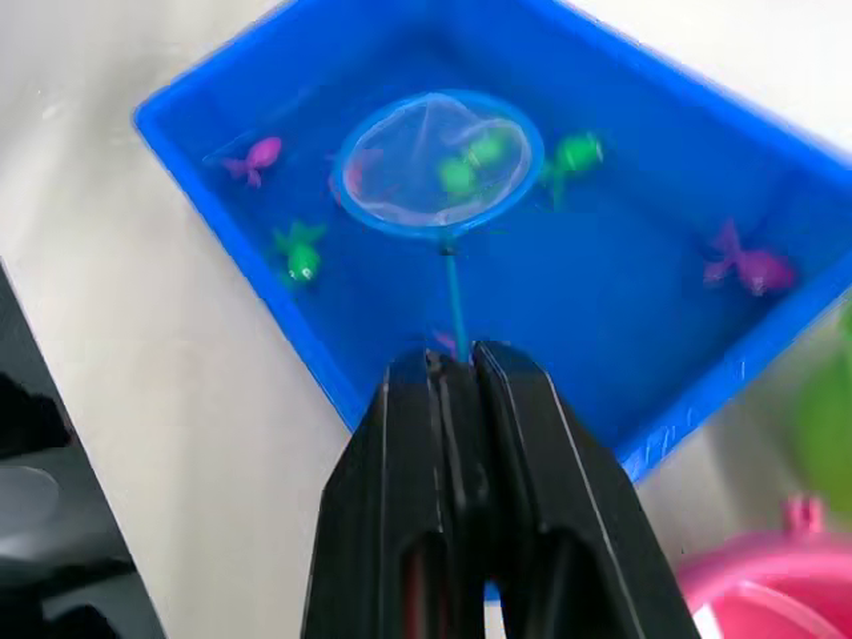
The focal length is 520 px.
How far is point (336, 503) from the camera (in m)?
0.062
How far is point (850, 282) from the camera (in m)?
0.176
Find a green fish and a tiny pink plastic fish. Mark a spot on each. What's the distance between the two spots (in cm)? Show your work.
Green fish: pixel (294, 245), depth ≈ 27.3 cm
Tiny pink plastic fish: pixel (264, 152), depth ≈ 29.0 cm
Difference in the image plane ≈ 5.9 cm
Depth difference = 29.0 - 27.3 = 1.7 cm
Distance = sqrt(difference in the image plane^2 + depth difference^2) = sqrt(5.9^2 + 1.7^2) = 6.1 cm
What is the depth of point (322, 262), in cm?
27.0
